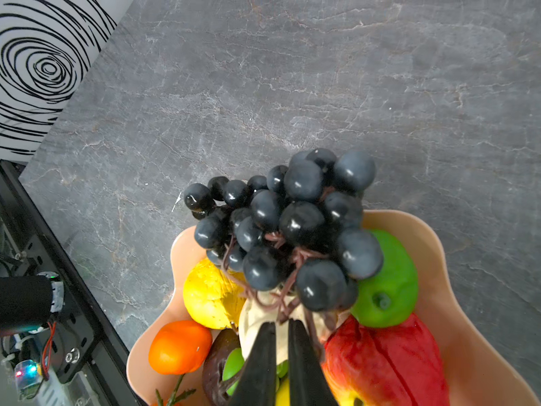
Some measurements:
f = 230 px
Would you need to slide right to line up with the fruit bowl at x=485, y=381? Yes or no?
Yes
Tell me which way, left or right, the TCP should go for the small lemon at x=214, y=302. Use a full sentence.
From the hand's current position, the small lemon at x=214, y=302 is to the left.
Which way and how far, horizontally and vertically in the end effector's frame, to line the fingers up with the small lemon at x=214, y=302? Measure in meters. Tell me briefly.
You'd move 0.046 meters left and 0.047 meters down.
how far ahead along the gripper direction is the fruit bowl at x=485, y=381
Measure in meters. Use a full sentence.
In the pointing direction, the distance still to close between the jaws and the fruit bowl at x=485, y=381 is 0.006 meters.
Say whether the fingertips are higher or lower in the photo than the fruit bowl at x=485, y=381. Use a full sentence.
The fingertips are higher in the photo.
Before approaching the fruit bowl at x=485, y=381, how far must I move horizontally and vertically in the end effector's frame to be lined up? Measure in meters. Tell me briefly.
Move the gripper 0.112 meters right and 0.049 meters down.
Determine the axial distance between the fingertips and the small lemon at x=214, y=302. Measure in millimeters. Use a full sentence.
Along the gripper's pointing direction, the small lemon at x=214, y=302 lies ahead of the fingertips by 54 millimeters.
